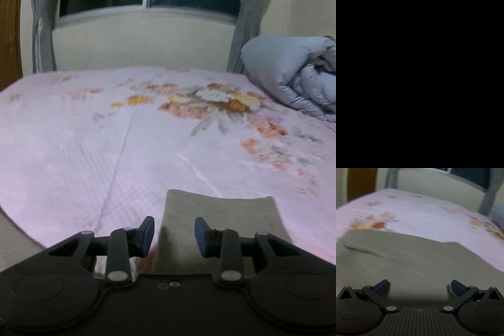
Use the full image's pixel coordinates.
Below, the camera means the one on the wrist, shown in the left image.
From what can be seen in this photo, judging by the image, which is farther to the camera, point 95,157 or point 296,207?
point 95,157

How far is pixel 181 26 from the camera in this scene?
3.898 ft

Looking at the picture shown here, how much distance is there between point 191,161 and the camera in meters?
0.285

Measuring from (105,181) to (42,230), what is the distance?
10.6 cm

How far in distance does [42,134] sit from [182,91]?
1.378ft

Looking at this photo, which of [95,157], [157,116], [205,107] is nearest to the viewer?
[95,157]

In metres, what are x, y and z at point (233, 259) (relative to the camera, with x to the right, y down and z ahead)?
(0.025, 0.035, 0.065)

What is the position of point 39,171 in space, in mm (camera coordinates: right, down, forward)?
(-204, 3, 254)

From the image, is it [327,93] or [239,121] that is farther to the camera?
[327,93]

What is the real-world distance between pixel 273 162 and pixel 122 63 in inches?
56.83

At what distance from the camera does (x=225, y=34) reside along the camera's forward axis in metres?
1.210

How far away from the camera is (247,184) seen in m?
0.254

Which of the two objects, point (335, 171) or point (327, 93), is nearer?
point (335, 171)

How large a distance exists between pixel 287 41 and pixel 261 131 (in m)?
0.456

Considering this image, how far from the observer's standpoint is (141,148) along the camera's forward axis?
1.006 feet

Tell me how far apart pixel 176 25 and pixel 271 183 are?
4.800 feet

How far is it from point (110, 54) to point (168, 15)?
560 millimetres

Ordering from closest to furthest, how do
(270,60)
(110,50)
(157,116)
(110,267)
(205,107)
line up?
(110,267) → (157,116) → (205,107) → (270,60) → (110,50)

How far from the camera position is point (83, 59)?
4.253 ft

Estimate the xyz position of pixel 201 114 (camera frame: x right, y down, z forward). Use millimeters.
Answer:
(76, -124, 425)

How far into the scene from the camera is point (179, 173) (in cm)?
26.4

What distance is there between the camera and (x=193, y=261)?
5.89 inches

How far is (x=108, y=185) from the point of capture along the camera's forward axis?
23.8 cm
